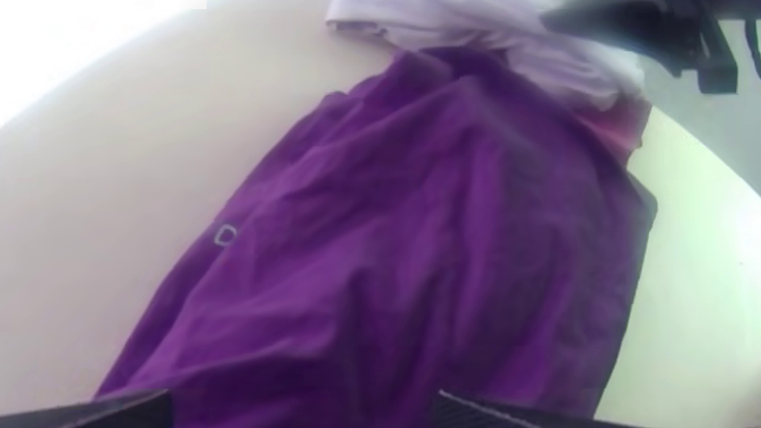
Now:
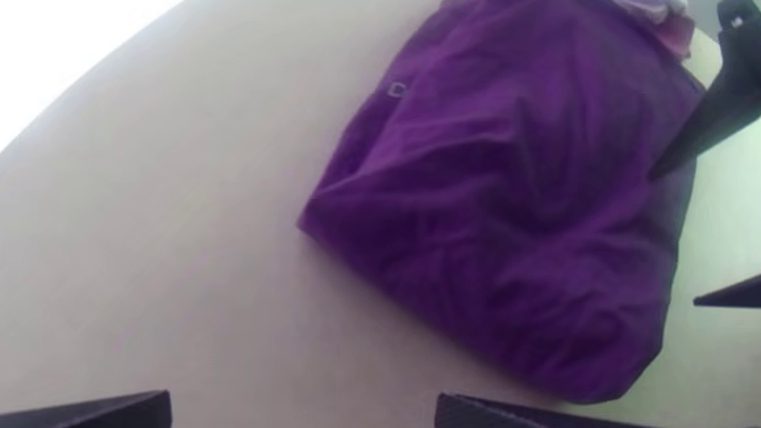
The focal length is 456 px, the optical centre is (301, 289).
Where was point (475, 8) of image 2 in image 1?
[350, 113]
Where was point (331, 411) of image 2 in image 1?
out of view
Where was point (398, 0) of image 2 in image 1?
[278, 92]
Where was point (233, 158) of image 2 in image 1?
[41, 314]
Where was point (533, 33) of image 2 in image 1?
[414, 152]
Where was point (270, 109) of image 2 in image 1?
[90, 249]
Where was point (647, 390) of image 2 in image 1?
out of view
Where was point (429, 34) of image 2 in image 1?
[292, 147]
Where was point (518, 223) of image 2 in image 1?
out of view
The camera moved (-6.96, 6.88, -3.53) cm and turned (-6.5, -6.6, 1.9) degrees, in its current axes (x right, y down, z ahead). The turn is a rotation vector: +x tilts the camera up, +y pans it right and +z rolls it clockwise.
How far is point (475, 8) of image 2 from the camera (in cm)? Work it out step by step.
In image 1: (350, 113)
Lens distortion: too large to triangulate
Depth: about 24.8 cm
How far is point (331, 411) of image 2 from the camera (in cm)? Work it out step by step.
In image 1: out of view, so can't triangulate
Depth: about 19.6 cm
